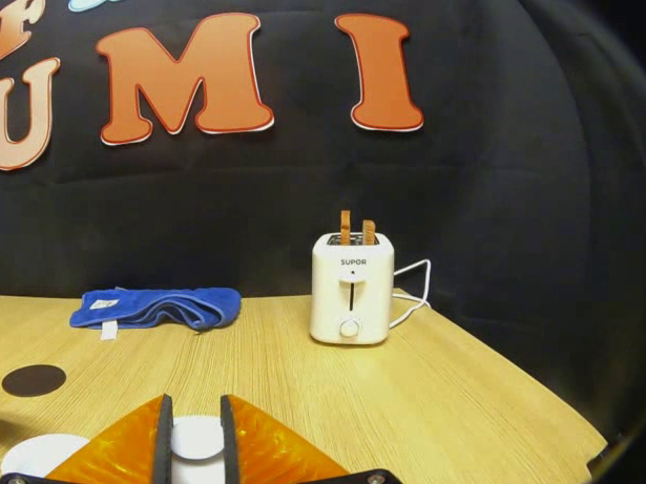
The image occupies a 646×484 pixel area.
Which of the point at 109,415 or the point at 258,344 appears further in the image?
the point at 258,344

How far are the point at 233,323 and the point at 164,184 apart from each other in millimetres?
338

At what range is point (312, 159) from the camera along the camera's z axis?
2.020ft

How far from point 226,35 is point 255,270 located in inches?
22.07

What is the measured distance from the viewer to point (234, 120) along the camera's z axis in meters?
0.589

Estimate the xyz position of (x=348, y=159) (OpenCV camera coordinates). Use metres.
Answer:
(0.055, -0.172, 0.620)

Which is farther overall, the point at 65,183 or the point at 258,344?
the point at 65,183

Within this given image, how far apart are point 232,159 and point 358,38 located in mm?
389

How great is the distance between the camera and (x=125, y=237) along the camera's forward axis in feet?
2.018

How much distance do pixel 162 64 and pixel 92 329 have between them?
2.050 feet

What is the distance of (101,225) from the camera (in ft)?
1.975

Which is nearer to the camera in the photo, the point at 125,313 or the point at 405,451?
the point at 405,451

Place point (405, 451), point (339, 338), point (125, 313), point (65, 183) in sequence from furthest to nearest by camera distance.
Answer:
point (65, 183) > point (125, 313) > point (339, 338) > point (405, 451)

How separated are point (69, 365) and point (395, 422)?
0.420 m

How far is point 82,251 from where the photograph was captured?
0.606 metres

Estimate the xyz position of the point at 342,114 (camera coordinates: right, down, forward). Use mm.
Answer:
(54, -265, 599)

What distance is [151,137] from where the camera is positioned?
0.583 meters

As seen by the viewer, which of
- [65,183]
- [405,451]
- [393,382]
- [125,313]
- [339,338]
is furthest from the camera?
[65,183]

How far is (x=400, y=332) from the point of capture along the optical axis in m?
0.499

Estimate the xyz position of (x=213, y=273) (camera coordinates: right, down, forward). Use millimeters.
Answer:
(-219, 73, 653)

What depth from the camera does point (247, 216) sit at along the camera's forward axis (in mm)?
633

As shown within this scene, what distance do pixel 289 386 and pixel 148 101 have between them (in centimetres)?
64.3

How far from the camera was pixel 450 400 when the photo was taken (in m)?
0.310
